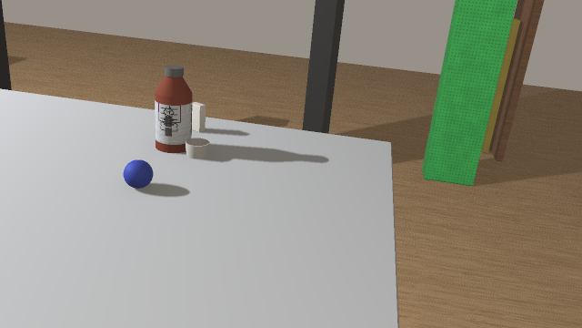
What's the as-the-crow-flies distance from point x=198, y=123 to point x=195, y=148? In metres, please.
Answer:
approximately 0.134 m
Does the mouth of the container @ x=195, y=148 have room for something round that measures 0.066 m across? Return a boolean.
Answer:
false
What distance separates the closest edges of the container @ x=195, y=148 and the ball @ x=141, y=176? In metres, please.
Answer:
approximately 0.110 m
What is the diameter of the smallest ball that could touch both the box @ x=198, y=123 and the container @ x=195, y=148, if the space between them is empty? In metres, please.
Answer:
approximately 0.094 m
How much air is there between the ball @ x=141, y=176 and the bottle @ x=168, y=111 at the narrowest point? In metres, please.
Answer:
approximately 0.118 m
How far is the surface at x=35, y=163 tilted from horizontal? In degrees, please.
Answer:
approximately 0°
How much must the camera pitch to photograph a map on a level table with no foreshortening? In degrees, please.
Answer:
approximately 68°
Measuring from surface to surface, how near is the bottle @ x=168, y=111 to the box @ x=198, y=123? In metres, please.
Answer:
approximately 0.059 m
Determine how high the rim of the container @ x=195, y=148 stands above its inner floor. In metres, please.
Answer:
approximately 0.017 m
